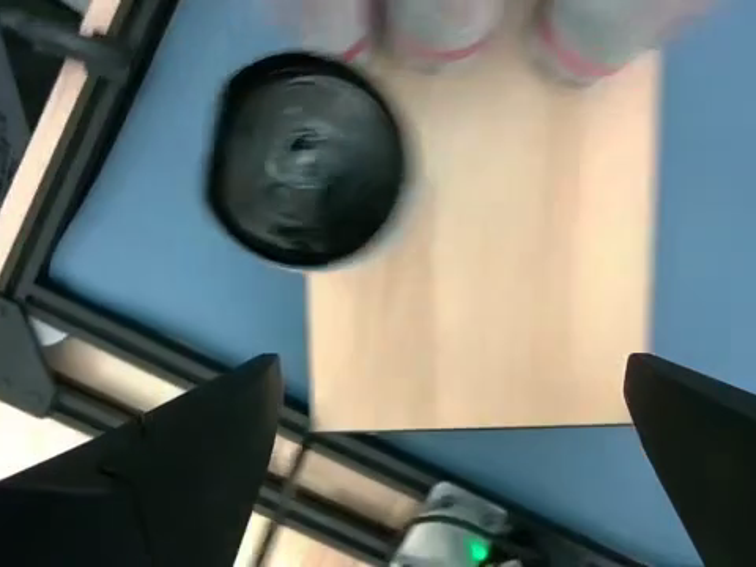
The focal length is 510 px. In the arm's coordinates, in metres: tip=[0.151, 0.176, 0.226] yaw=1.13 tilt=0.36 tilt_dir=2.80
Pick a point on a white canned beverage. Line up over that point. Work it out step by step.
White canned beverage: pixel (440, 30)
Where the gripper would land: (439, 325)
Error right in the picture ≈ -0.001 m
Error up in the picture ≈ 0.130 m
Picture right, in the arm's axes = (cos(yaw), sin(yaw)) = (cos(1.13), sin(1.13)) = (0.427, 0.904)
Picture up, in the arm's axes = (-sin(yaw), cos(yaw)) = (-0.904, 0.427)
Move = error right × picture right + error up × picture up = -0.001 × (0.427, 0.904) + 0.130 × (-0.904, 0.427) = (-0.118, 0.055) m
Target = tip + move = (0.151, 0.176) + (-0.118, 0.055) = (0.033, 0.231) m
Length of the move = √((-0.118)² + 0.055²) = 0.130 m
Lined up before moving (within 0.02 m)? 0.130 ≥ 0.02, so no
